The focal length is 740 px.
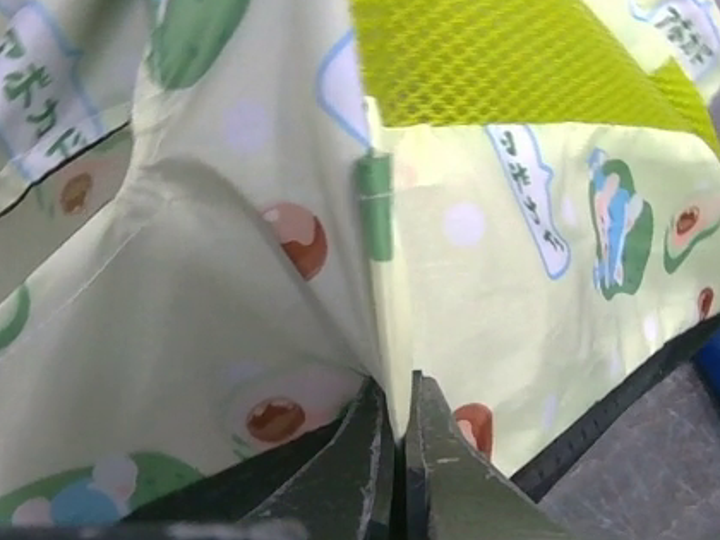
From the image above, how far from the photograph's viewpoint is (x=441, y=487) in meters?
0.087

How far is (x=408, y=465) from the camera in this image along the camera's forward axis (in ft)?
0.321

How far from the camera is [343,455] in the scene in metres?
0.100

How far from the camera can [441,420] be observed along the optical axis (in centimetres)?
11.5

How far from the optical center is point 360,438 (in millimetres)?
106

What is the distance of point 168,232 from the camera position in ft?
0.515

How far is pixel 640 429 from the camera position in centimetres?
43.5

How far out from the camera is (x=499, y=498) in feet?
0.280
